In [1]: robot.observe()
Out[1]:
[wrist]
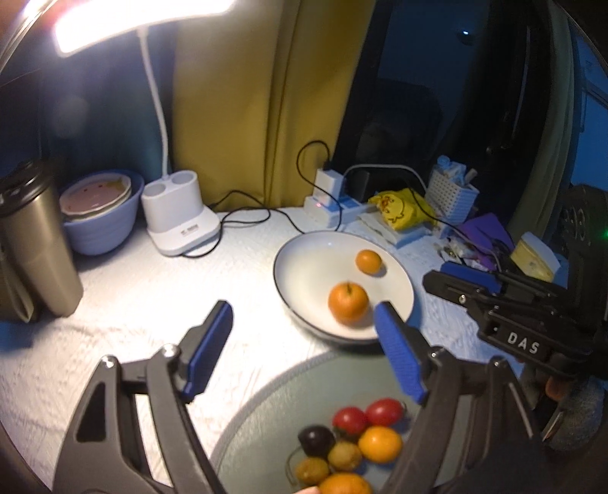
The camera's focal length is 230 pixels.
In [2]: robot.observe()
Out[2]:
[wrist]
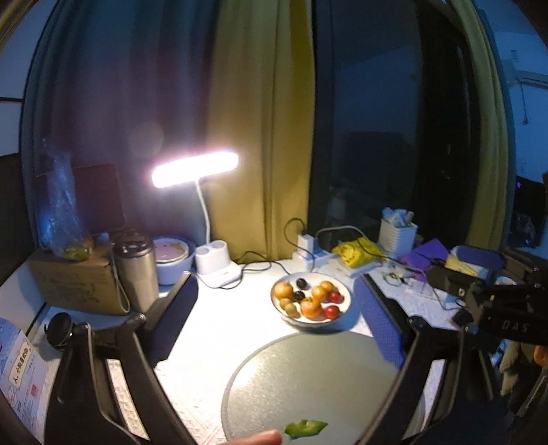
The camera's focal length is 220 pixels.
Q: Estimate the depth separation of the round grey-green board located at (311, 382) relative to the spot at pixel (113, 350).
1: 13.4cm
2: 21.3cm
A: 2
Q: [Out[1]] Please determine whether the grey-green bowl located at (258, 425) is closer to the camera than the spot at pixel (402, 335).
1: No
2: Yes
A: 1
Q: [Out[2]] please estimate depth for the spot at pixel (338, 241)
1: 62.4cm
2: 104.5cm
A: 1
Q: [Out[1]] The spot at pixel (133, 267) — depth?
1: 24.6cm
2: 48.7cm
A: 1
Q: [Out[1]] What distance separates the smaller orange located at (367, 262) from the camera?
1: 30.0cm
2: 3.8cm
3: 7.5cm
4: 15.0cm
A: 1
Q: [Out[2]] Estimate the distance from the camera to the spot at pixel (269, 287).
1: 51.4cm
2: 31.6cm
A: 1
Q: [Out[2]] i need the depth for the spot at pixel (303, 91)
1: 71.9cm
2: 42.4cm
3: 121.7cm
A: 2
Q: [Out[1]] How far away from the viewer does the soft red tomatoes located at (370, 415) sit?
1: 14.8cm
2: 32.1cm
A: 1
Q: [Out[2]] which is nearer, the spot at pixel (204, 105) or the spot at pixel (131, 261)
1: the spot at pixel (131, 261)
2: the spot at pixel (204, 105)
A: 1
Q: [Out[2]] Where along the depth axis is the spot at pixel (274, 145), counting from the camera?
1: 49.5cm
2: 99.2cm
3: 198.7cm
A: 1
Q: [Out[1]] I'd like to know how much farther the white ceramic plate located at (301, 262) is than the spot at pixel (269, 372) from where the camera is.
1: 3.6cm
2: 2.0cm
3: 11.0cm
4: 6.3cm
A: 3
